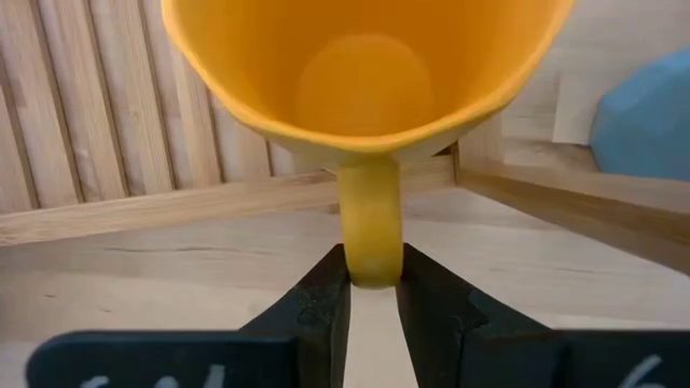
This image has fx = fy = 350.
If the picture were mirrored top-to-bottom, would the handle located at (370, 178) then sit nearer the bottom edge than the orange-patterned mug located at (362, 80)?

no

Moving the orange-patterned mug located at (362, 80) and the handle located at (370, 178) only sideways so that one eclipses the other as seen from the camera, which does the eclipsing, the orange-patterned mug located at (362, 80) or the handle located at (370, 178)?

the handle

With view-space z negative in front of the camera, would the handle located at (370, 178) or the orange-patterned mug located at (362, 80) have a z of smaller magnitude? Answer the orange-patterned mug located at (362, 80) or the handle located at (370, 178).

the handle

